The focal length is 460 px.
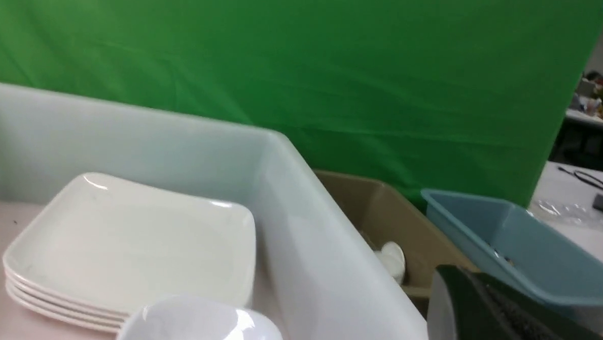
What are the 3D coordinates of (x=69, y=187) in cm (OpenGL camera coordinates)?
(-28.7, -2.2, -56.5)

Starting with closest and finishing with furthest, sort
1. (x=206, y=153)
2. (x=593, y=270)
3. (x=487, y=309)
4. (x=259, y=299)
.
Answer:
(x=487, y=309) → (x=259, y=299) → (x=206, y=153) → (x=593, y=270)

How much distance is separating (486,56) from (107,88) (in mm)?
563

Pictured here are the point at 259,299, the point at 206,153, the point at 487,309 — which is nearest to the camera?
the point at 487,309

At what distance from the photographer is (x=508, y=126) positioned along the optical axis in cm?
80.5

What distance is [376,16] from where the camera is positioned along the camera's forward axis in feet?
2.148

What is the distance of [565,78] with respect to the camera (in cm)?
80.0

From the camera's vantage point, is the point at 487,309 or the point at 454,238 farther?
the point at 454,238

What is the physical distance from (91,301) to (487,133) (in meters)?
0.666

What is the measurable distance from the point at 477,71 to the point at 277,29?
13.21 inches

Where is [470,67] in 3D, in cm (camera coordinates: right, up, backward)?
(26.7, 16.2, -73.3)

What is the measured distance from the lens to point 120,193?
0.588 meters

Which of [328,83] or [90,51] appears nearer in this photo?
[90,51]

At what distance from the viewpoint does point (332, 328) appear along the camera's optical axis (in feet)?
1.373

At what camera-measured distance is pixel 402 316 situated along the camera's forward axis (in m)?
0.350

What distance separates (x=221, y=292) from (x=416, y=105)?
1.417 feet

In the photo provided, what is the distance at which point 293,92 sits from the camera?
2.173 feet

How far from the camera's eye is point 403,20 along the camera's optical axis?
2.197 feet

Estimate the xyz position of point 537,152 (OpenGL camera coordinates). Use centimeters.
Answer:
(43.3, 3.2, -85.2)

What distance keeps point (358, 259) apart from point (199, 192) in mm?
311

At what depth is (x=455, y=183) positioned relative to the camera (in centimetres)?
82.4

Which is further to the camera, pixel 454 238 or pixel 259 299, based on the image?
pixel 454 238

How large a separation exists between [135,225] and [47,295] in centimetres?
16.1
